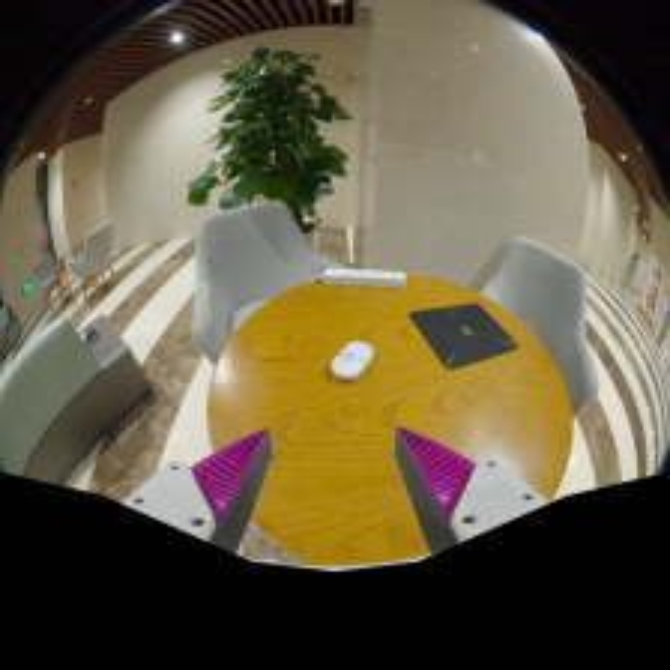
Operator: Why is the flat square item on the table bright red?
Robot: The flat square item on the table is not bright red; it is black with small green markings.
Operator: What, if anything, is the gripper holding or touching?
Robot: The gripper is not holding anything, as the space between its fingers is empty.
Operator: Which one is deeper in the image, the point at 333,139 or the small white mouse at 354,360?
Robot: the point at 333,139
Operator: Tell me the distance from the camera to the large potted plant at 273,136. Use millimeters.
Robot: 1151 mm
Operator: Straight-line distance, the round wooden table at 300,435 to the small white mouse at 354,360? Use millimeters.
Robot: 173 mm
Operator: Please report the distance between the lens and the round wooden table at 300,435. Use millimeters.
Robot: 394 mm
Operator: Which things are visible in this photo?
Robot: The photo shows a table, grey chairs, a leafy plant, a white rounded object, a white bar-shaped object, a flat black square item and two gripper fingers.
